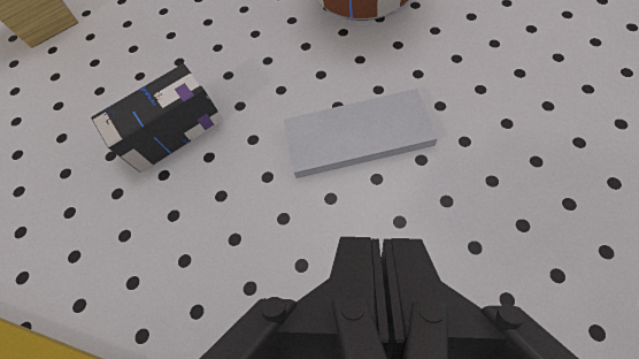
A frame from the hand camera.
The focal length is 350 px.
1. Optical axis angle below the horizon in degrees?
63
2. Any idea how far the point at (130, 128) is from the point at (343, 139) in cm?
10.0
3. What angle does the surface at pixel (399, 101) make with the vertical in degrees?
90
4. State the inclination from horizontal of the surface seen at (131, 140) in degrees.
89
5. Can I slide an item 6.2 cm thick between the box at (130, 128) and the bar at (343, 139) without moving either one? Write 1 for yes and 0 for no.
0
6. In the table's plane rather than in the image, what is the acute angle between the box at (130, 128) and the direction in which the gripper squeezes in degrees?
39
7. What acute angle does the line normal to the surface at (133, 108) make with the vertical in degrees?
0
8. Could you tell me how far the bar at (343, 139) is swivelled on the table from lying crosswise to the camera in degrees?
11
